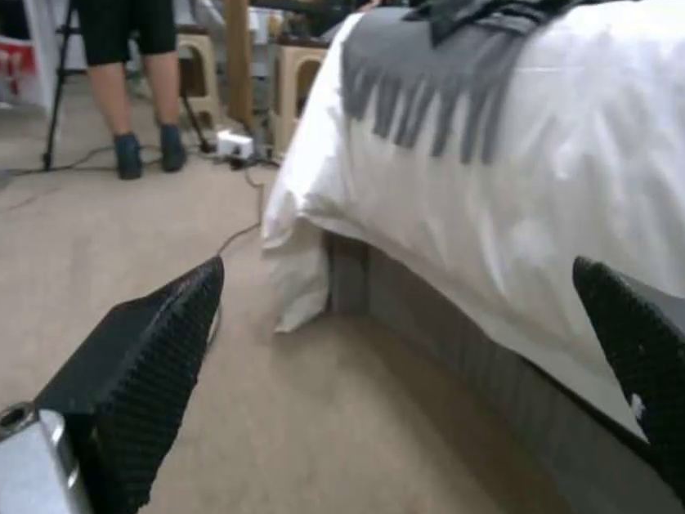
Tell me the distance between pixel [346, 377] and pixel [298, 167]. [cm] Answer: 33.9 centimetres
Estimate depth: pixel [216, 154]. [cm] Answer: 208.4 centimetres
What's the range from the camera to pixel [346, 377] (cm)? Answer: 83.3 centimetres
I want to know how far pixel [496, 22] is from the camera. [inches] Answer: 19.8 inches
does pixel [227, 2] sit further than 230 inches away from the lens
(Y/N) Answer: N
